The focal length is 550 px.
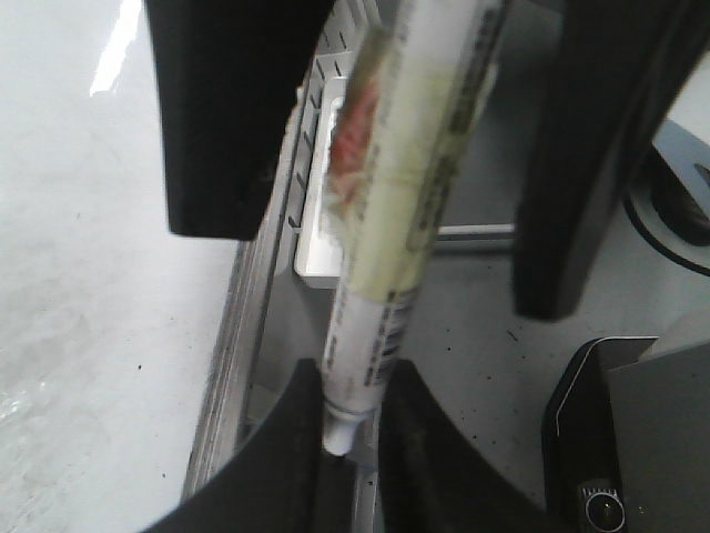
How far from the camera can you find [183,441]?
0.740 feet

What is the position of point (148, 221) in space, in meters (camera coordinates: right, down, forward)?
(-0.092, -0.010, 0.244)

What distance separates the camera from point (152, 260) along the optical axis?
24.0 cm

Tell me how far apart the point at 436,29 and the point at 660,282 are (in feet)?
3.915

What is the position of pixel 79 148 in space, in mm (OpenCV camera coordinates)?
(-117, -41, 234)

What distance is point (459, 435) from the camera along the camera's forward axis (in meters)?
0.086

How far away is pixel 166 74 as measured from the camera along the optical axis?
0.301 ft

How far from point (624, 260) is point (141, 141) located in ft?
3.597

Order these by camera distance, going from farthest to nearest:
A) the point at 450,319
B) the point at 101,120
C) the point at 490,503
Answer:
1. the point at 450,319
2. the point at 101,120
3. the point at 490,503

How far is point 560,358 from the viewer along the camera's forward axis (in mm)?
1067

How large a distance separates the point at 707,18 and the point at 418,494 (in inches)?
2.76

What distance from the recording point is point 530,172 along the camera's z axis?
0.071 meters

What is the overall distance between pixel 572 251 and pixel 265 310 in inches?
8.16

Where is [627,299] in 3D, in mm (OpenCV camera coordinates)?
(540, 109, 1097)

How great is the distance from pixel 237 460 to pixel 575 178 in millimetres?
57

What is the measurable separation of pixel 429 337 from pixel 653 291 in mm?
504

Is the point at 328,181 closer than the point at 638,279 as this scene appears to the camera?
Yes

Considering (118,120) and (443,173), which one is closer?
(443,173)

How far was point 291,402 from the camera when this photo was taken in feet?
0.303

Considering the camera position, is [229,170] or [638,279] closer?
[229,170]

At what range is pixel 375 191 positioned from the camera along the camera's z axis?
8.3 centimetres

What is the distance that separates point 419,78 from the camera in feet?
0.244

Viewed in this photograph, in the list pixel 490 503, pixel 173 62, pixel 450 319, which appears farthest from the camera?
pixel 450 319
